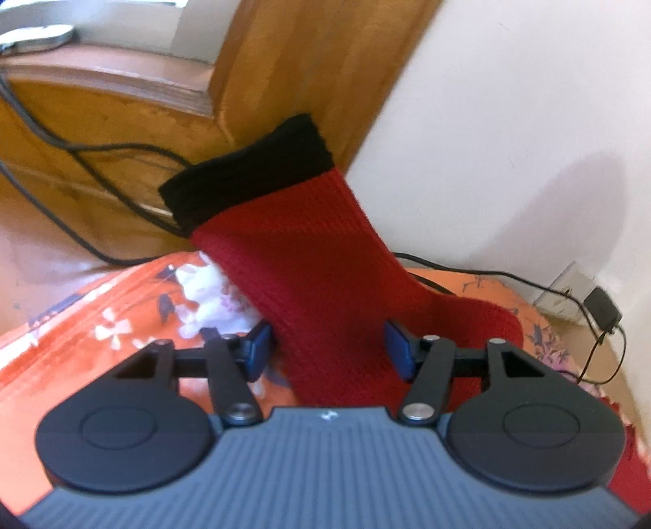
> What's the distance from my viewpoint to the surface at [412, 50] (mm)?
~142 mm
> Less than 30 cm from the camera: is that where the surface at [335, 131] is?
Yes
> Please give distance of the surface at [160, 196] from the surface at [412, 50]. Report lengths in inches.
~7 in
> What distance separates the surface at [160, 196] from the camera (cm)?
~19 cm
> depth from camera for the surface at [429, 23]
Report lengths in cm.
~14 cm
